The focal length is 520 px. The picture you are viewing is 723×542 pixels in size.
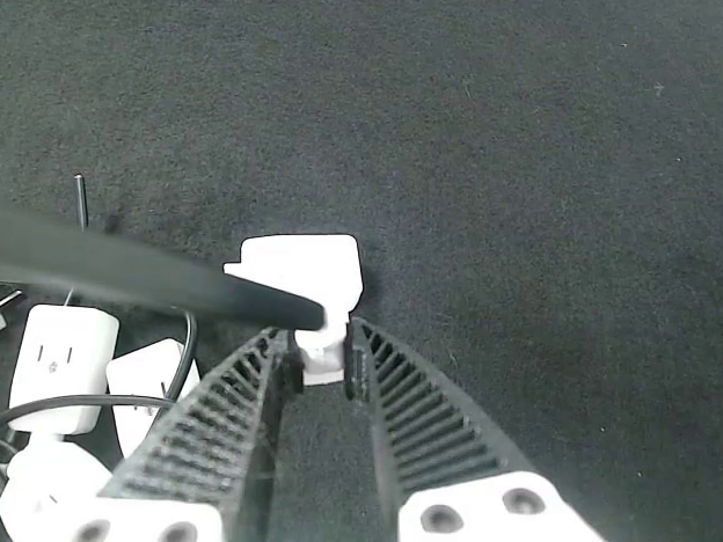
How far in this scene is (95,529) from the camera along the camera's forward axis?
7.5cm

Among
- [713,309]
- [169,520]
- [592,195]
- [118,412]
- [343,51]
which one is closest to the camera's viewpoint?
[169,520]

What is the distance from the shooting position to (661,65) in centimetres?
27.9

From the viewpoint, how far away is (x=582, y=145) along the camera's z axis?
0.260 meters

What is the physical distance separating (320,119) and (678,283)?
18.4 centimetres

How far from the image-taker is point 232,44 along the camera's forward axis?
0.298 m

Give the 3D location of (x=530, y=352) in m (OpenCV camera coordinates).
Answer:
(0.069, 0.034, 0.218)

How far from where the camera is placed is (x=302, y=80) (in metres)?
0.285

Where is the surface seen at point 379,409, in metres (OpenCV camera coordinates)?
(0.003, 0.027, 0.103)

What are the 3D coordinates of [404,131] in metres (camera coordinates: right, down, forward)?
(0.022, -0.071, 0.268)

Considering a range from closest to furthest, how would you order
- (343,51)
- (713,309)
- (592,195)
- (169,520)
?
1. (169,520)
2. (713,309)
3. (592,195)
4. (343,51)

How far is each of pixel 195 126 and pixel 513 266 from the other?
0.176 metres

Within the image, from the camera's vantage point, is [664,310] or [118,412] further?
[664,310]

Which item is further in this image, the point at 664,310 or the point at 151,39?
the point at 151,39

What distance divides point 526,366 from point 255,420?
0.146 m

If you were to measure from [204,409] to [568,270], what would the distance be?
0.181m

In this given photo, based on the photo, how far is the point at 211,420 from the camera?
9.9cm

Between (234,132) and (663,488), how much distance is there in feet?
0.803

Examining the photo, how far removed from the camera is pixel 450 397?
101mm

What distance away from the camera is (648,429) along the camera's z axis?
0.204 metres

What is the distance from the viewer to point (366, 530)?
194 millimetres

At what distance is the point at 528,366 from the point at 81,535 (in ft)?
0.584

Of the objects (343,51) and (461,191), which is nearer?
(461,191)
